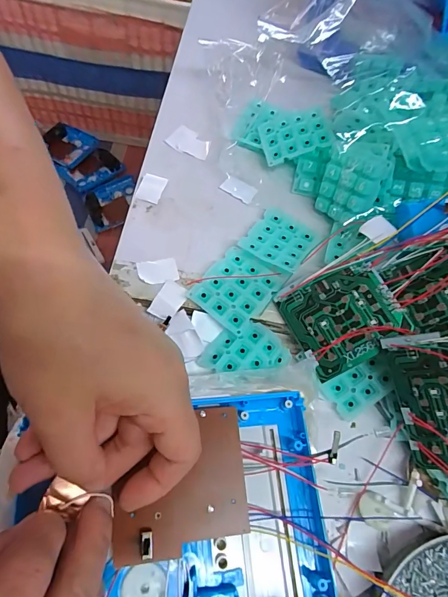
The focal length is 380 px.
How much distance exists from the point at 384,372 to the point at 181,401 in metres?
0.171

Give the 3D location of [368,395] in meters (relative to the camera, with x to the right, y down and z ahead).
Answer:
(0.105, 0.070, 0.275)

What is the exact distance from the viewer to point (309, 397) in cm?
25.6

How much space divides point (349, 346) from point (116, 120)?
1.150 metres

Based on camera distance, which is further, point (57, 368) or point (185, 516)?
point (185, 516)

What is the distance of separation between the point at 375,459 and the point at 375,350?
79 mm

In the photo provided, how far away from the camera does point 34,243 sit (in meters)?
0.154

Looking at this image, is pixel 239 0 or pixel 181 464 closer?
pixel 181 464

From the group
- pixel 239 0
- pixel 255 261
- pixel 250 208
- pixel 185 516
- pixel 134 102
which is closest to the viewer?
pixel 185 516

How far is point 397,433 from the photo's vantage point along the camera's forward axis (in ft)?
0.883

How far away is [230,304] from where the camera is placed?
0.283m

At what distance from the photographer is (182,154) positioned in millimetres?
352

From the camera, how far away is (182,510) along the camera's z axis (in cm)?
20.9

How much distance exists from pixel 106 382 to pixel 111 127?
1223mm

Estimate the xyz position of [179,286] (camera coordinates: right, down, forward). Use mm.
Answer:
(-34, -9, 290)

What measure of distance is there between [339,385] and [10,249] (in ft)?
0.749

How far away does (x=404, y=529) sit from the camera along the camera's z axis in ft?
0.826

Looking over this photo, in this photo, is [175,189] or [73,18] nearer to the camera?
[175,189]

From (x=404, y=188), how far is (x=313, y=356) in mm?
167

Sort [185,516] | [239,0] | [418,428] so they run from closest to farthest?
[185,516], [418,428], [239,0]

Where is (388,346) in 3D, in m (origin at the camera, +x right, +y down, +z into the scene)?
(0.108, 0.031, 0.250)

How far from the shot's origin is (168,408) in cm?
16.7

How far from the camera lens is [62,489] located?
19.0 centimetres
